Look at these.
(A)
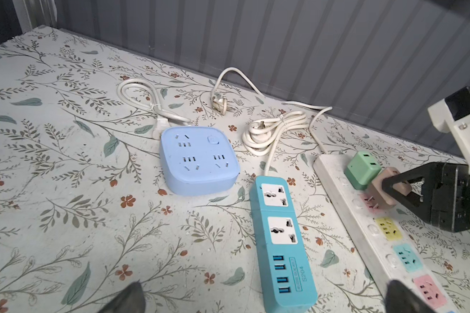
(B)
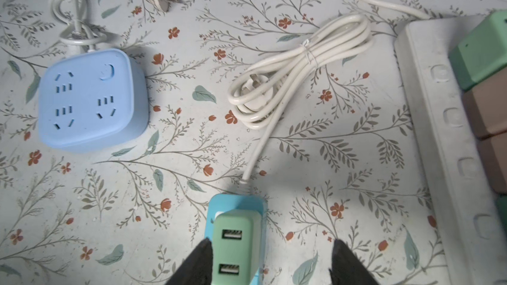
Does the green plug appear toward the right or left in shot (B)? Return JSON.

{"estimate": "right"}

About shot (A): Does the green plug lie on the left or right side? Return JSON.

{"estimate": "right"}

